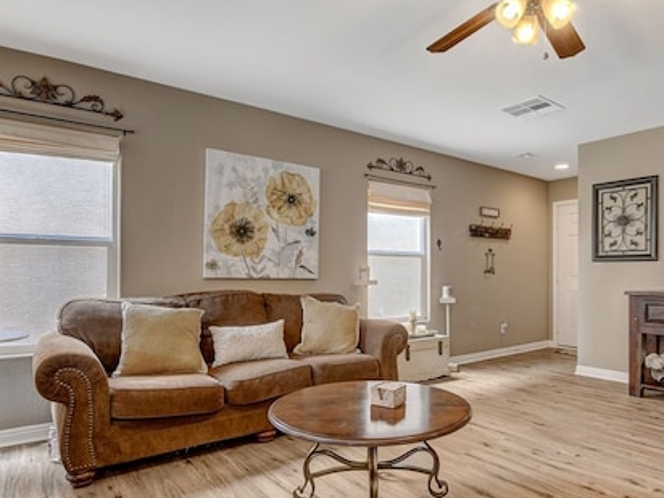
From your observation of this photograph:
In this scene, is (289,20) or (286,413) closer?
(286,413)

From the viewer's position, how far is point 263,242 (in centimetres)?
404

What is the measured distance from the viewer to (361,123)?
4402 millimetres

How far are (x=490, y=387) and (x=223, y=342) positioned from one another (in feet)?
8.17

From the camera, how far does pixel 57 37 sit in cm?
310

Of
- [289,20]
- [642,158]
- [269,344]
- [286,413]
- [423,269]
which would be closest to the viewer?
[286,413]

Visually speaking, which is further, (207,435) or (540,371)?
(540,371)

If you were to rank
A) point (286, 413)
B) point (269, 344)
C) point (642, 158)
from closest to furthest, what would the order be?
1. point (286, 413)
2. point (269, 344)
3. point (642, 158)

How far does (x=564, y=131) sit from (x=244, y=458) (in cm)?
402

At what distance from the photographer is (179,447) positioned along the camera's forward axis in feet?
8.78

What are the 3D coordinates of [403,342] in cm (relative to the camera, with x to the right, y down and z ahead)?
(59, 75, 360)

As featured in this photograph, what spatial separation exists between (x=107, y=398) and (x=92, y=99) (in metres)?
2.10

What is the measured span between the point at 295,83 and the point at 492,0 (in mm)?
1613

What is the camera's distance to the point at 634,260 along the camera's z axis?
4.19m

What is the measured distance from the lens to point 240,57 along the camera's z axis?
3213 mm

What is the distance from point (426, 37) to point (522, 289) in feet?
14.1

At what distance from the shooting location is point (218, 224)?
3.86 metres

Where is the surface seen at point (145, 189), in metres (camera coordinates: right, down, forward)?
(-1.34, -0.43, 3.63)

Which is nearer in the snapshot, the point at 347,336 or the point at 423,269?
the point at 347,336

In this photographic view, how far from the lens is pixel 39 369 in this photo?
2401 millimetres

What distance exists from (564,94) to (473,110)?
2.46 ft

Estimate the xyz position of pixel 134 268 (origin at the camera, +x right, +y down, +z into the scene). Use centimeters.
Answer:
(-140, 15, 356)

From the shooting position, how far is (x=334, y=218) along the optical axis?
4.46m
